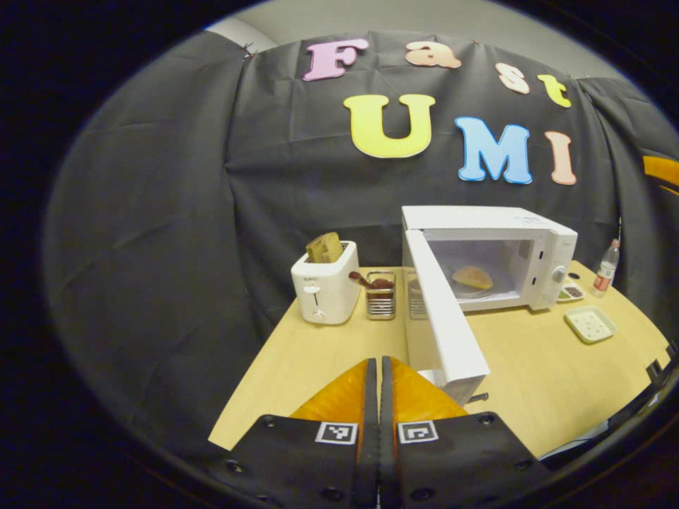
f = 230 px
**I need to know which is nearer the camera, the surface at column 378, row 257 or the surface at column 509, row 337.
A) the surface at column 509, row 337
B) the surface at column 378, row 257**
A) the surface at column 509, row 337

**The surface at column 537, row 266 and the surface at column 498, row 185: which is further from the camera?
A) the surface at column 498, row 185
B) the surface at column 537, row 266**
A) the surface at column 498, row 185

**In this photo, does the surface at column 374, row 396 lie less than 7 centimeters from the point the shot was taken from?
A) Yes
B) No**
B) No

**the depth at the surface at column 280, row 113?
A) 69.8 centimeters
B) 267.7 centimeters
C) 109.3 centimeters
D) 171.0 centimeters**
A) 69.8 centimeters

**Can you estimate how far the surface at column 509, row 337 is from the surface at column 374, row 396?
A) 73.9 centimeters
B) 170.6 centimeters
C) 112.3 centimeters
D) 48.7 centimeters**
D) 48.7 centimeters

